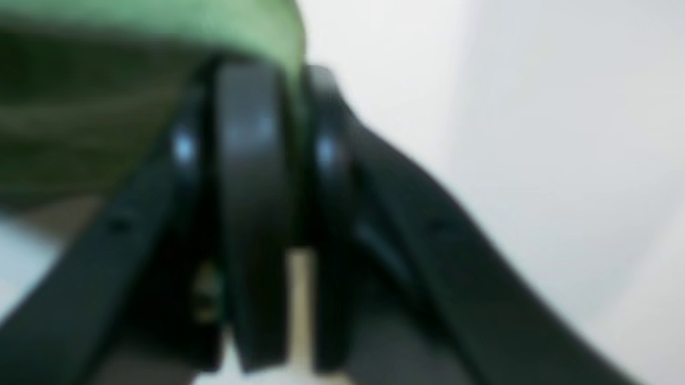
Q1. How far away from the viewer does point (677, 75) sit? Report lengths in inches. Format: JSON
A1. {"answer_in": 10}

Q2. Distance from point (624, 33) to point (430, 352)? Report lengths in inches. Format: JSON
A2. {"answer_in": 8}

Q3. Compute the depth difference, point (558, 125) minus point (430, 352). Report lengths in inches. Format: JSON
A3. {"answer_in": 6}

